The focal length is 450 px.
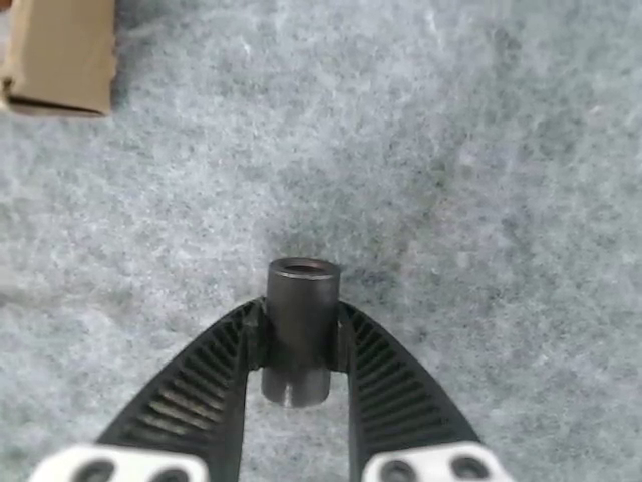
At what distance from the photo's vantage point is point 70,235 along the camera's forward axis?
0.429 ft

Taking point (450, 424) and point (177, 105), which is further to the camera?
point (177, 105)

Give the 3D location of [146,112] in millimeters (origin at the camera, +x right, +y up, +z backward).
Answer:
(-46, 34, -124)

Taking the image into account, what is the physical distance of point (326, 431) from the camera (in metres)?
0.139

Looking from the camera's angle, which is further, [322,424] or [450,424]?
[322,424]

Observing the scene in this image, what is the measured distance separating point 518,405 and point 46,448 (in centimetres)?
14.7

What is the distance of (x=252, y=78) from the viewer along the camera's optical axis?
122mm

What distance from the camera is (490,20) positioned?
0.117 m

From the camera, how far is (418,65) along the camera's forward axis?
0.393 ft

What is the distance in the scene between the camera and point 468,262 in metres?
0.129

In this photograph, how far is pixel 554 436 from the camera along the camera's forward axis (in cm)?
13.8

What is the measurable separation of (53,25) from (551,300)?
0.469ft

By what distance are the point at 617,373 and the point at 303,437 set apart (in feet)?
0.313

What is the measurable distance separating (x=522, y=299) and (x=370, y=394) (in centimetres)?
6.3

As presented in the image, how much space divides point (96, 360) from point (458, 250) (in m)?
0.112

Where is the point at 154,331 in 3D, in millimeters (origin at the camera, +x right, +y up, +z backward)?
(-48, -28, -135)

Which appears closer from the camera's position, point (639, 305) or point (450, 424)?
point (450, 424)

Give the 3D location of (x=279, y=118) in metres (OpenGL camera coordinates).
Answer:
(-0.010, 0.032, -0.123)

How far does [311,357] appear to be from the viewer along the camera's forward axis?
114 mm

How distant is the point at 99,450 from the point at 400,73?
0.352 ft

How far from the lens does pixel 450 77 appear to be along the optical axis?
120 millimetres
